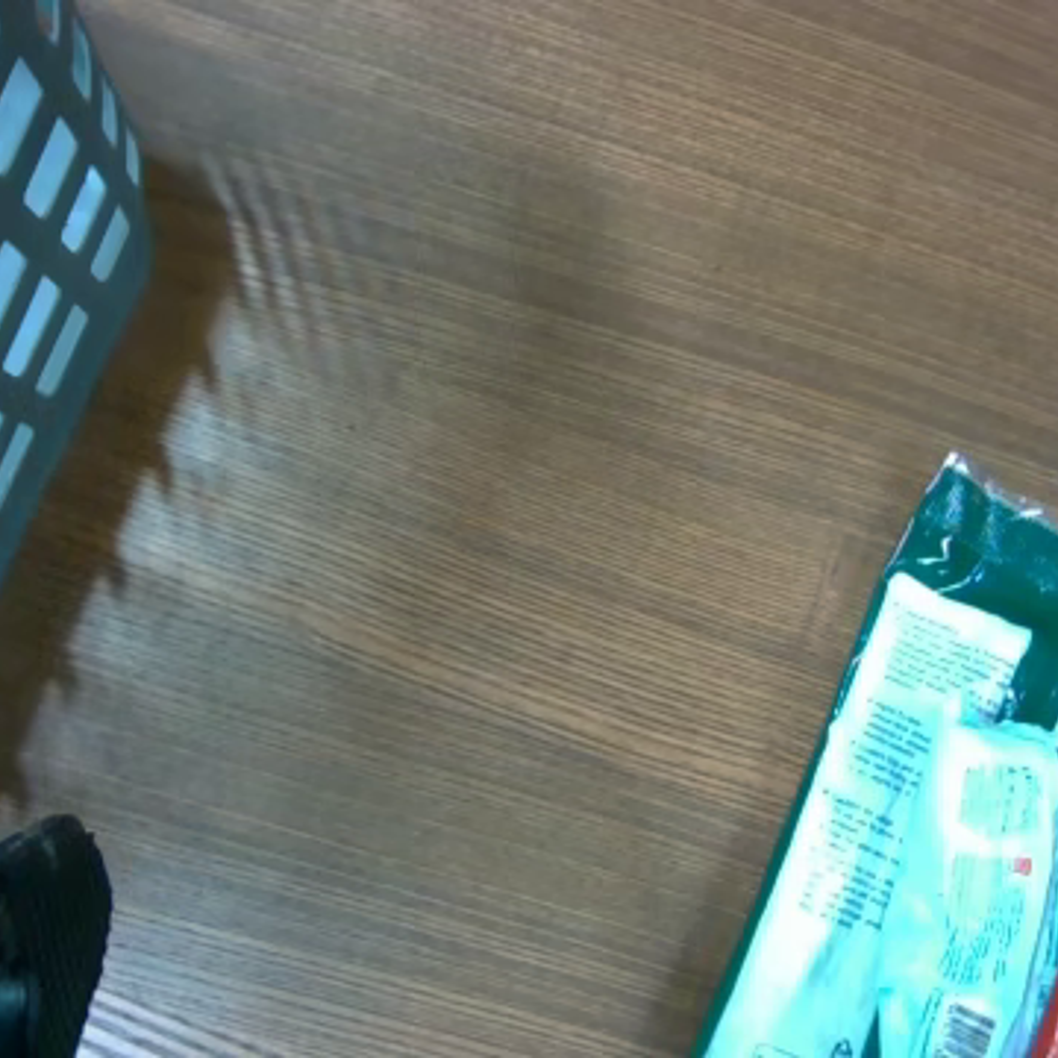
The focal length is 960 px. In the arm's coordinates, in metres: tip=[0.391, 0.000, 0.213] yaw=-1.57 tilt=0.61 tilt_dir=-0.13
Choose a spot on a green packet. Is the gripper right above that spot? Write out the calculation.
Green packet: pixel (1024, 633)
Spot straight below the gripper: (538, 730)
Offset right in the image ≈ 0.163 m
Offset up in the image ≈ 0.034 m
Image right, in the arm's axes = (cos(yaw), sin(yaw)) = (cos(-1.57), sin(-1.57)) = (0.001, -1.000)
Image up, in the arm's axes = (-sin(yaw), cos(yaw)) = (1.000, 0.001)
Move = offset right * image right + offset up * image up = 0.163 * (0.001, -1.000) + 0.034 * (1.000, 0.001) = (0.034, -0.163) m
Goal = tip + move = (0.391, 0.000) + (0.034, -0.163) = (0.425, -0.163) m
Length of the move = sqrt(0.034^2 + (-0.163)^2) = 0.167 m
Lined up (within 0.02 m)? 0.167 >= 0.02, so no
